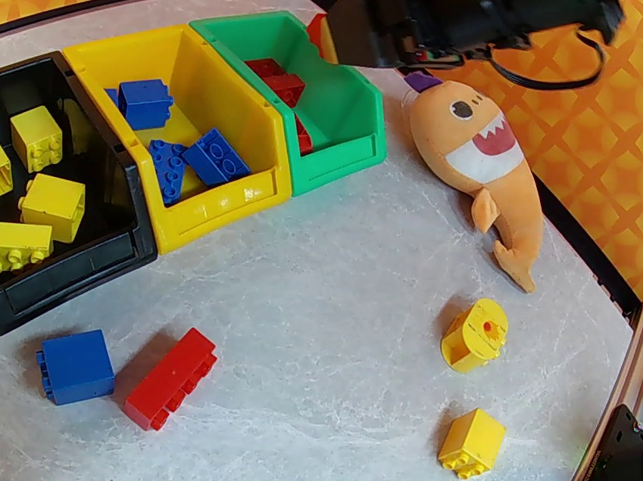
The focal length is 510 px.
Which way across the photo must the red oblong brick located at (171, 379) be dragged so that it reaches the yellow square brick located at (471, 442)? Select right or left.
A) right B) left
A)
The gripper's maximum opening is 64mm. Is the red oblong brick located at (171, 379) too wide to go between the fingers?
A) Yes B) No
B)
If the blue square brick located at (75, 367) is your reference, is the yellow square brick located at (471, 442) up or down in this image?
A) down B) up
A)
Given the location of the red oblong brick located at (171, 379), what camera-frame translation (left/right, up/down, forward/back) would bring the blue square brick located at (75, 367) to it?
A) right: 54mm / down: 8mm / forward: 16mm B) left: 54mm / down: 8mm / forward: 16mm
A)
